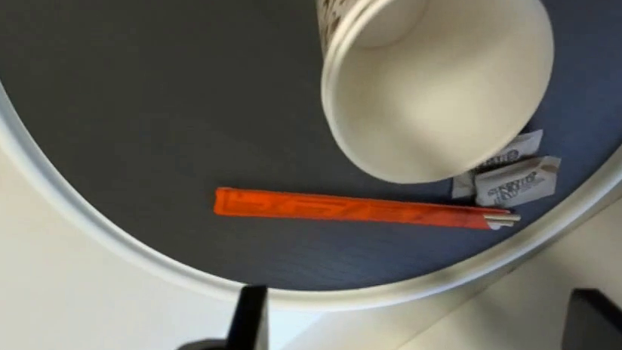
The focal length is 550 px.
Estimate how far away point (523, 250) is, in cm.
44.9
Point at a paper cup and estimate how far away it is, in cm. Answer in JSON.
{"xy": [454, 106], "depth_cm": 24.5}
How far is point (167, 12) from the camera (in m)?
0.30
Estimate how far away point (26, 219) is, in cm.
39.4
